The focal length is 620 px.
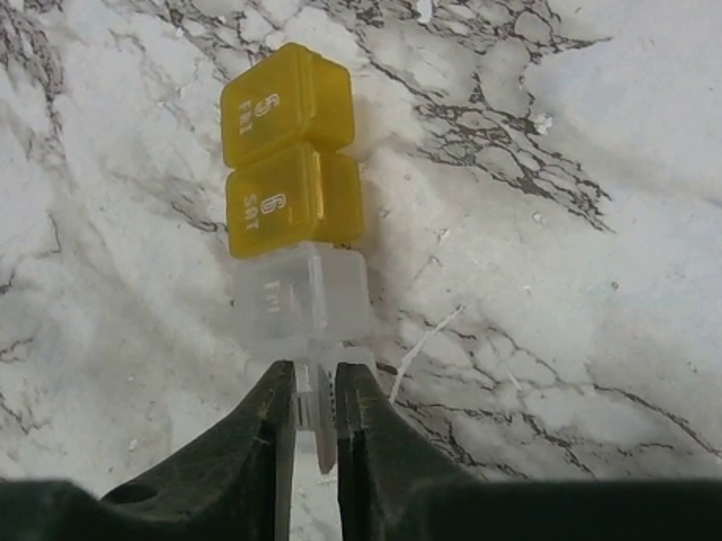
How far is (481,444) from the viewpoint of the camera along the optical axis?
0.184 metres

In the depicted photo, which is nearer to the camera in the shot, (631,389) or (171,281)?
(631,389)

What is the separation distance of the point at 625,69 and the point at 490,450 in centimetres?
12.0

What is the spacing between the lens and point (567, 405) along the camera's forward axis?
17.9 cm

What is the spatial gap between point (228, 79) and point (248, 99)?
0.040 m

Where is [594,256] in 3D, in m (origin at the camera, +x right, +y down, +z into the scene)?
(0.068, -0.004, 0.183)

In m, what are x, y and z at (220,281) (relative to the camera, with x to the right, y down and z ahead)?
(-0.049, 0.004, 0.212)

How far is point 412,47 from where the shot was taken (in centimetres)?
20.5

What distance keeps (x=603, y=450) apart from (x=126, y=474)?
0.518 ft

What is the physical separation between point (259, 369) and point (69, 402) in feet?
0.255

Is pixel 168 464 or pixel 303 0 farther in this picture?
pixel 303 0

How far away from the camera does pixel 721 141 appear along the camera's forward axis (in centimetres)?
17.8

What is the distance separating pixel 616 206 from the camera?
0.600ft

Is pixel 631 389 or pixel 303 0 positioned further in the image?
pixel 303 0

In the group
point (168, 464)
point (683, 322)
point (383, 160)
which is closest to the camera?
point (168, 464)

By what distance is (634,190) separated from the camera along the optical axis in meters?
0.182

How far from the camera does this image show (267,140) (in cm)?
18.0

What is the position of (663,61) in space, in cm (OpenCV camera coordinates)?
(8.9, -6.1, 18.5)

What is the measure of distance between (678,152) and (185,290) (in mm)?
162

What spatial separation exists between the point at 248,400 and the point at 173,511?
51 millimetres

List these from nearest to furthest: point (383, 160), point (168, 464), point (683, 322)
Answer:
point (168, 464), point (683, 322), point (383, 160)

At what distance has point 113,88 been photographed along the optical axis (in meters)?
0.234

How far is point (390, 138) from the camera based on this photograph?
20.3cm
